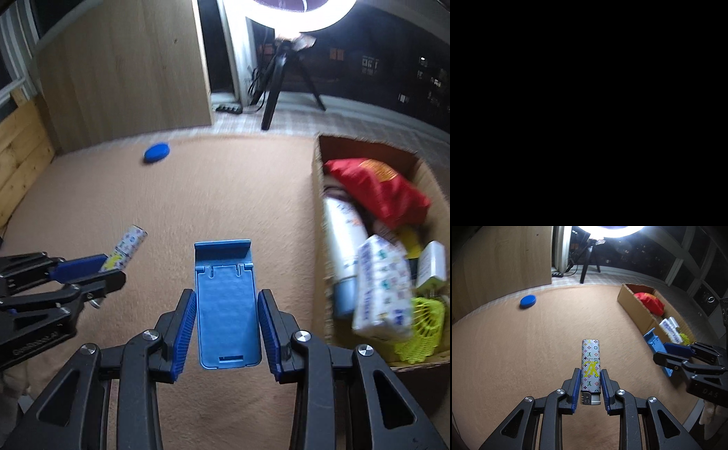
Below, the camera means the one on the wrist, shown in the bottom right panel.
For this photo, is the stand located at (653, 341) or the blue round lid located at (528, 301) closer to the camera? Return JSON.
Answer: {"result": "stand"}
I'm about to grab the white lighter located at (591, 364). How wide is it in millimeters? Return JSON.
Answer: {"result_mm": 22}
